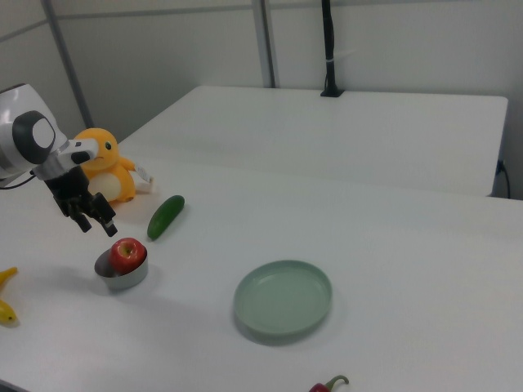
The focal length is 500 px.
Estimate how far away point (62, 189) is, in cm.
98.4
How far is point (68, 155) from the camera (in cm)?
95.6
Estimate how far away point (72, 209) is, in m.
1.05
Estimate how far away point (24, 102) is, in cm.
88.4
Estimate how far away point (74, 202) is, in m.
1.04
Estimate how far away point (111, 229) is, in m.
1.04
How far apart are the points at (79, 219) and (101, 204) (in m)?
0.12
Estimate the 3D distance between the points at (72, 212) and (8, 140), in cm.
26.9
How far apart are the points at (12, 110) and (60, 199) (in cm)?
21.2
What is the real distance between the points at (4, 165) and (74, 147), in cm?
15.3
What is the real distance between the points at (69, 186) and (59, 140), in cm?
9.3
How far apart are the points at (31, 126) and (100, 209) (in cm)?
22.4
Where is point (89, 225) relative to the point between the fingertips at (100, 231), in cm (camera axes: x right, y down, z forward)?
-3.3, -1.1, 2.7
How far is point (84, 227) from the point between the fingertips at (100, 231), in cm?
4.5
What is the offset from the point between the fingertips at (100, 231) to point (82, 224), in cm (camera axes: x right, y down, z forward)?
-4.4, -1.4, 1.2
